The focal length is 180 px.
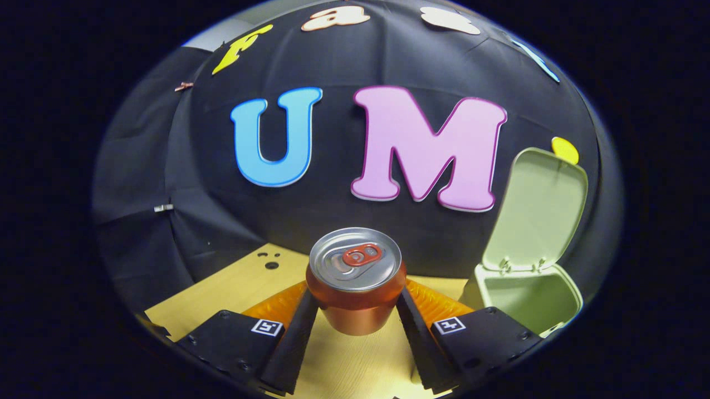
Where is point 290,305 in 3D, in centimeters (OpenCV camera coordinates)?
(-4.1, 7.7, 9.0)

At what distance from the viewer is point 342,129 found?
1.250 feet

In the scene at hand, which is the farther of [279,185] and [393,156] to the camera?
[279,185]

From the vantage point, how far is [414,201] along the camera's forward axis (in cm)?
40.7

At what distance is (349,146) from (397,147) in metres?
0.11

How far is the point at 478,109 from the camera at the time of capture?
10.67 inches

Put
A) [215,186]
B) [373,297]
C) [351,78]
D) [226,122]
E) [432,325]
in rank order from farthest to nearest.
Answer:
1. [215,186]
2. [226,122]
3. [351,78]
4. [373,297]
5. [432,325]

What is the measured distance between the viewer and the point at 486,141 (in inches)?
11.58

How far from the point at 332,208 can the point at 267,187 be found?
0.22 metres

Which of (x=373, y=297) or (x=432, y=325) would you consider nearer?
(x=432, y=325)

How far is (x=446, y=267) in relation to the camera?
0.48 metres

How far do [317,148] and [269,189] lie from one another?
0.720ft

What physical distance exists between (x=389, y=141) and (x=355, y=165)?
0.335ft

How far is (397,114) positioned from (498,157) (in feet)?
0.83

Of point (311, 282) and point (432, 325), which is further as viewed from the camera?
point (311, 282)

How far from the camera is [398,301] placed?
0.11 metres

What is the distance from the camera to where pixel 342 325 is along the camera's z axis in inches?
4.20

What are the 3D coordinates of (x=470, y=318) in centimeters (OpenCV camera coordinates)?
(6.0, 6.9, 5.7)

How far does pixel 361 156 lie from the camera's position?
39.6 cm

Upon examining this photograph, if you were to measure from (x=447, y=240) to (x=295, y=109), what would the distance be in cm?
55.1

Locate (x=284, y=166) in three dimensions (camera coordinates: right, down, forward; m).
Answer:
(-0.187, -0.101, 0.445)

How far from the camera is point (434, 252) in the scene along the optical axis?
46.3 cm

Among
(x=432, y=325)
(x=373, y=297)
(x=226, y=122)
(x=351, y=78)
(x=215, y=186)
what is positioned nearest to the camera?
(x=432, y=325)
